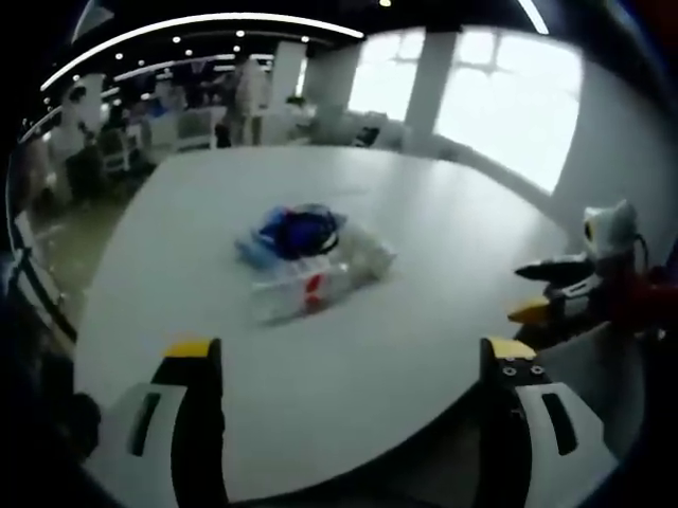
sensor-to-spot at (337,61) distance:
3873 millimetres
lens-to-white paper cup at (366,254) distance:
345 millimetres
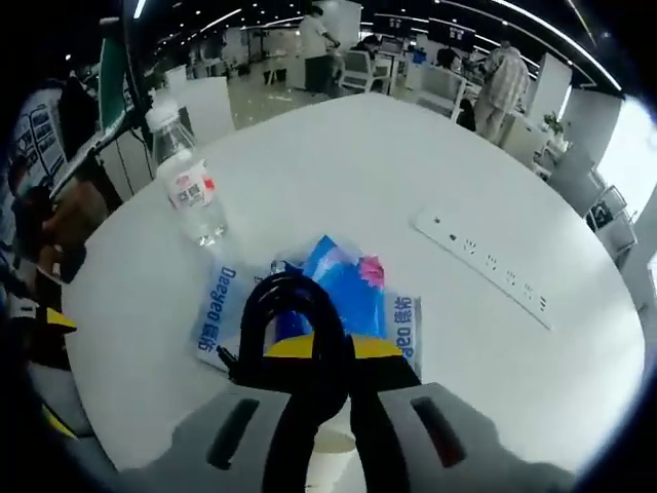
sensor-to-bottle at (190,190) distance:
176 millimetres
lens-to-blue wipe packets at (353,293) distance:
173 millimetres
